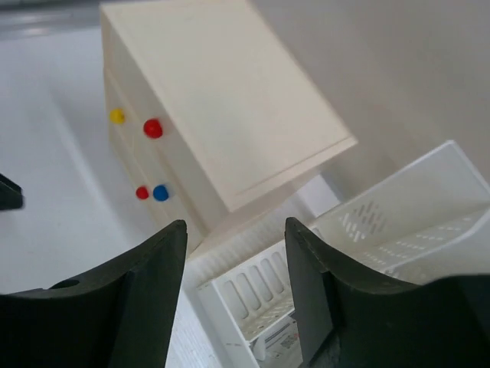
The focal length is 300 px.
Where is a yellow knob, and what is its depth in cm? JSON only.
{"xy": [116, 115], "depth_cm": 36.1}
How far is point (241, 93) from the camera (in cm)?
29.1
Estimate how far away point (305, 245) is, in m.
0.106
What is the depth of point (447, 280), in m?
0.035
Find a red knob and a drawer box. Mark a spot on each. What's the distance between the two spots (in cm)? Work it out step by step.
Red knob: pixel (151, 128), depth ≈ 28.1 cm
Drawer box: pixel (250, 129), depth ≈ 27.5 cm
Offset across the image ≈ 9.2 cm
Depth offset = 28.1 − 27.5 = 0.6 cm
Distance = √(offset across the image² + depth offset²) = √(9.2² + 0.6²) = 9.2 cm
